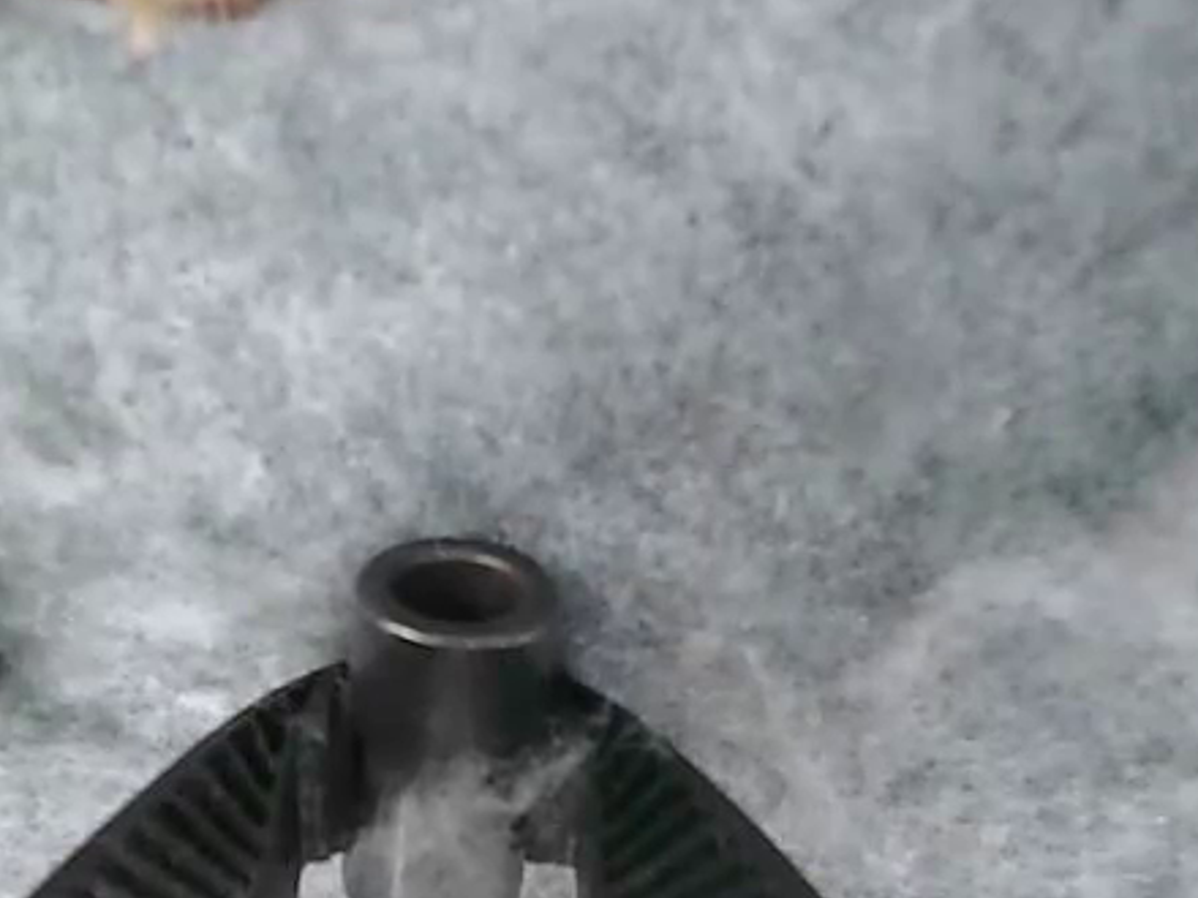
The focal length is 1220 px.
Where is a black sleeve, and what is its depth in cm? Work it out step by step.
Position in the image: (436, 768)
Opposite edges: (360, 733), (594, 750)
Size in the image = √((594 - 360)² + (750 - 733)²) = 235 px
Physical size ≈ 2.1 cm
Depth = focal length × physical size / size in the image = 1220 × 2.1 / 235 = 10.9 cm
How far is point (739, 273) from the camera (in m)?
0.10
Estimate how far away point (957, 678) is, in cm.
11.7
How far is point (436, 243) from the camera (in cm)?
10.1
